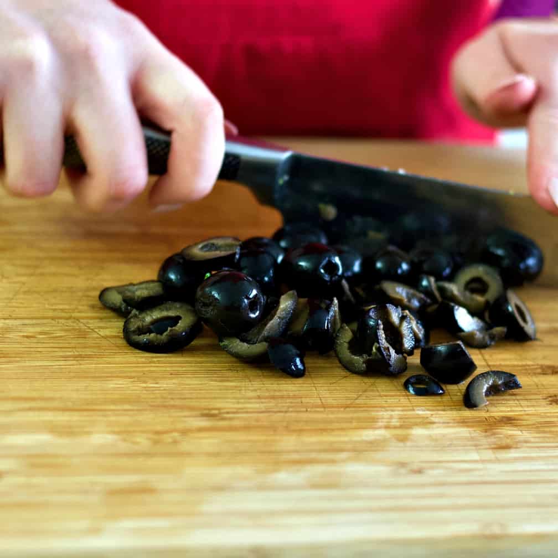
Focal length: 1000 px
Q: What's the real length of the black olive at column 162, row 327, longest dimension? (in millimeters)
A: 24mm
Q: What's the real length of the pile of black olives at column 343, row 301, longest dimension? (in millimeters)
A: 137mm
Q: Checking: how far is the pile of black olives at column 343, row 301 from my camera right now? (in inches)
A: 13.1in
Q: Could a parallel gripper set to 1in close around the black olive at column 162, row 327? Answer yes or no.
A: yes
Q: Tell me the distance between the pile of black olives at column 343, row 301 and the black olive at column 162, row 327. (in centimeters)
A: 6.2cm
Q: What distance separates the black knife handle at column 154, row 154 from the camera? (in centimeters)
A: 34.9cm
